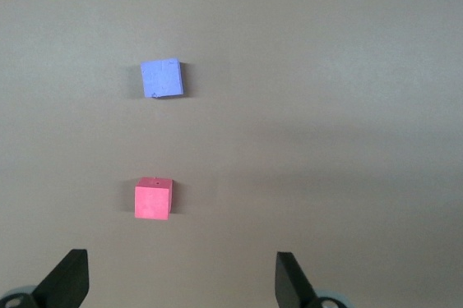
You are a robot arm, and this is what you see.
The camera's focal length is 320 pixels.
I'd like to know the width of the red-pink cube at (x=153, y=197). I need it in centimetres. around 6.5 cm
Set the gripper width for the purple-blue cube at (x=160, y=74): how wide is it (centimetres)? around 6.1 cm
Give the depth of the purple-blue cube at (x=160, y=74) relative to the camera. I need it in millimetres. around 526 mm
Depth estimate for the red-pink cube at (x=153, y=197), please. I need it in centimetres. around 56.4 cm
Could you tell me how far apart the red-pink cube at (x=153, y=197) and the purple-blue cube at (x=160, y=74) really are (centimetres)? around 21.3 cm
